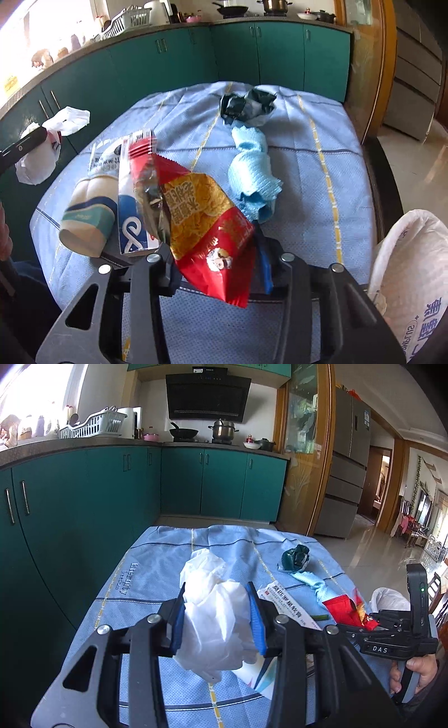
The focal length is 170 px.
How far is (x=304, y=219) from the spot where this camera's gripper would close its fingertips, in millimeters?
74

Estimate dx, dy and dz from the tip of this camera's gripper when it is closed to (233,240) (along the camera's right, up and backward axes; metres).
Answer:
(0.005, 0.007, 0.045)

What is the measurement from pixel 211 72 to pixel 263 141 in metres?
1.604

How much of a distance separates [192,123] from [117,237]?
0.692ft

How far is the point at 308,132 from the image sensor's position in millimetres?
220

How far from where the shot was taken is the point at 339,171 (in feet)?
0.552

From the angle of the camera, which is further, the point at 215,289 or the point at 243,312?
the point at 243,312

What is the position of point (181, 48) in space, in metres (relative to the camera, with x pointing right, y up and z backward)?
(-0.291, 0.970, -0.955)

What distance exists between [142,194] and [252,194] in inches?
3.17

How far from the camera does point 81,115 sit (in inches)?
5.54

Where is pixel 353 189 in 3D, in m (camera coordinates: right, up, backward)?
(0.145, -0.008, -0.150)

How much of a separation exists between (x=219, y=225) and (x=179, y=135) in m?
0.212

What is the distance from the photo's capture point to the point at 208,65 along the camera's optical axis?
1.321 m

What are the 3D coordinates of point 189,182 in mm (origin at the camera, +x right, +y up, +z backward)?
(-17, 0, -91)

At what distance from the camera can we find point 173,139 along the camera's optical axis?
0.257 metres

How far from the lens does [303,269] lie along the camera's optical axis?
6.5cm

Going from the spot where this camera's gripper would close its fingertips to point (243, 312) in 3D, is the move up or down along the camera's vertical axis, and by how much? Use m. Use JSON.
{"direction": "down", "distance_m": 0.058}

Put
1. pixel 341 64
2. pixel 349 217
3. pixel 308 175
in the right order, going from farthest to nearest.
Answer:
pixel 341 64 → pixel 308 175 → pixel 349 217

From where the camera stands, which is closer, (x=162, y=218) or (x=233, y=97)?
(x=162, y=218)

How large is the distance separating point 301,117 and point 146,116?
321mm

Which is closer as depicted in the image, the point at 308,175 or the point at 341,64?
the point at 308,175

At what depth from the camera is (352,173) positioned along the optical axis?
0.163m

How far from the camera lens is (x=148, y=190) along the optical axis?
3.11 inches

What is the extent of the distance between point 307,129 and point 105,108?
823 mm

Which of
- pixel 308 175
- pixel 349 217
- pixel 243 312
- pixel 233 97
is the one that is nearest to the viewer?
pixel 243 312

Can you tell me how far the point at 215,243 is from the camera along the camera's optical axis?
0.265 ft

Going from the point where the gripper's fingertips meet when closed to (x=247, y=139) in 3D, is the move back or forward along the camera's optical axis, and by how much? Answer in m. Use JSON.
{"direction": "forward", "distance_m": 0.053}
